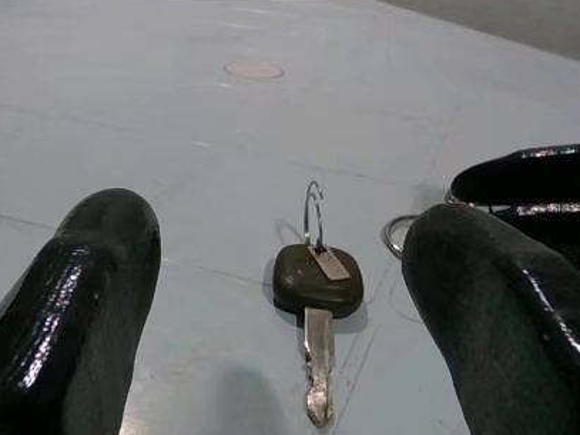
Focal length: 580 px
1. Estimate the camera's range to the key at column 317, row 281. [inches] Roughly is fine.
9
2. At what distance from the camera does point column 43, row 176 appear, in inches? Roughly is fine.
11
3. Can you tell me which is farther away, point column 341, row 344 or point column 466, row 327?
point column 341, row 344
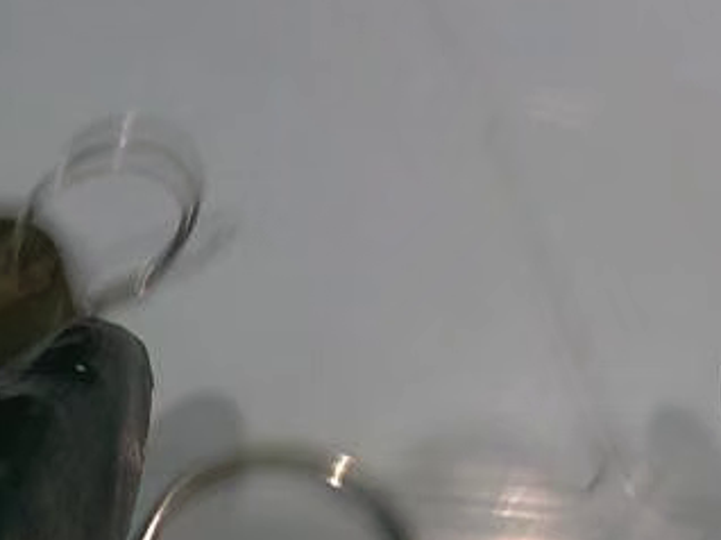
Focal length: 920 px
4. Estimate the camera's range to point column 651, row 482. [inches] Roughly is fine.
6
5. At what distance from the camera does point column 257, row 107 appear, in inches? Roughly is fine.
8
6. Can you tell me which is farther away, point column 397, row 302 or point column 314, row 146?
point column 314, row 146
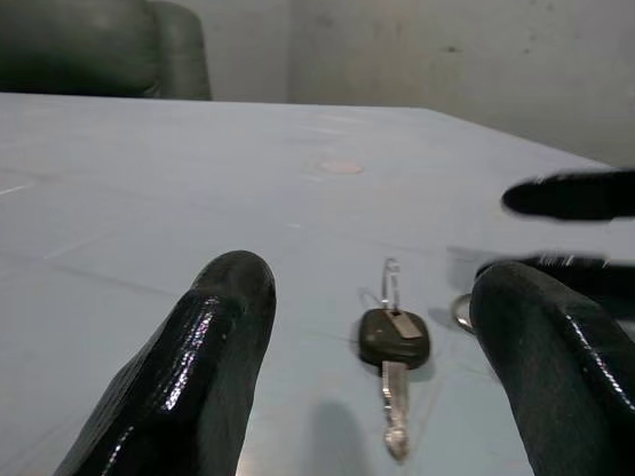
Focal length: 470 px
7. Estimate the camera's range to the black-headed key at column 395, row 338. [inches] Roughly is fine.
8
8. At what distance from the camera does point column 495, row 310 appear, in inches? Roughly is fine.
4
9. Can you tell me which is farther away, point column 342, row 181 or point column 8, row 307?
point column 342, row 181
